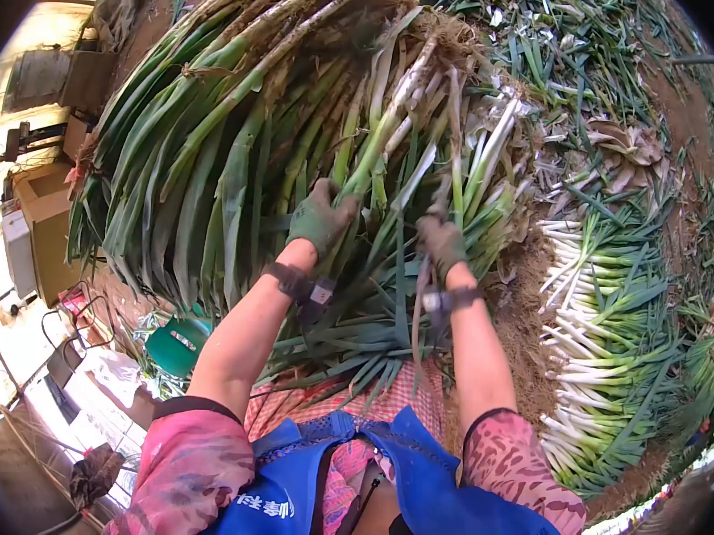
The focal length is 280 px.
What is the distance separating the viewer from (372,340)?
0.570m

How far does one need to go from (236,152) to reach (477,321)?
446mm

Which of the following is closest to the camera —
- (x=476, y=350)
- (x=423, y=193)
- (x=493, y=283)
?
(x=476, y=350)

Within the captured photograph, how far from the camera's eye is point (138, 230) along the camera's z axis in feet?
1.241

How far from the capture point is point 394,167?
529 mm

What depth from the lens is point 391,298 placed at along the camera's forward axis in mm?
560

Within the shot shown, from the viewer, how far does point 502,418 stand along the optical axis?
9.88 inches

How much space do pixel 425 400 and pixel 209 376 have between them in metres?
0.476

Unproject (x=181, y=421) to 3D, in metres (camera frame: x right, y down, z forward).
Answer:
(-0.149, 0.129, 0.170)

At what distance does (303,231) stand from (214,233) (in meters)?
0.176

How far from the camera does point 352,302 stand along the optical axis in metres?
0.558

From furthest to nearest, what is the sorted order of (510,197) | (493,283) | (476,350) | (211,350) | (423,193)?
(493,283) > (510,197) > (423,193) > (476,350) > (211,350)

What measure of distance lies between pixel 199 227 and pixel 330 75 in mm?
367

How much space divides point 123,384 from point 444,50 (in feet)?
8.553

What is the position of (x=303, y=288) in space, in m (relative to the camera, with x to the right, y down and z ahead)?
(-0.070, 0.027, 0.356)

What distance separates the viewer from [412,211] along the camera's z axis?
23.37 inches

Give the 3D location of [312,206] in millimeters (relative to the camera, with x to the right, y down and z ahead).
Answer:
(-63, -86, 379)

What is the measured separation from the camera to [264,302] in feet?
1.049

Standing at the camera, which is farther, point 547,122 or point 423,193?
point 547,122

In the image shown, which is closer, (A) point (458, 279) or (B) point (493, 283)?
(A) point (458, 279)

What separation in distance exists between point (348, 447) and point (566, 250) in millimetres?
1144

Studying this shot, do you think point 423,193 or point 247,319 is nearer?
point 247,319

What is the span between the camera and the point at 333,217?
14.94 inches
